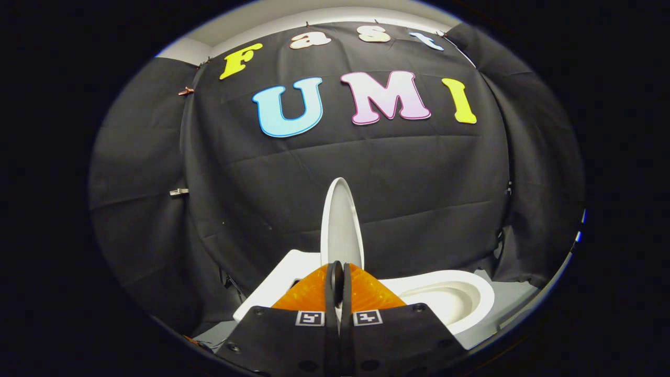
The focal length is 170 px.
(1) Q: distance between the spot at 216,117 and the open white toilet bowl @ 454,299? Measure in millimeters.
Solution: 1358 mm
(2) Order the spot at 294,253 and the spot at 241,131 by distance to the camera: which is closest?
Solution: The spot at 294,253
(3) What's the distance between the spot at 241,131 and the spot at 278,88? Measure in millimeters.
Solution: 282 mm
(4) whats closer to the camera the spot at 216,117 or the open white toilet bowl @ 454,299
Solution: The open white toilet bowl @ 454,299
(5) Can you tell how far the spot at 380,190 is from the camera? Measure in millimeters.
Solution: 663 mm
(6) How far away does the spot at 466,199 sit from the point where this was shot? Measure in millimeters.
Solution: 661 mm
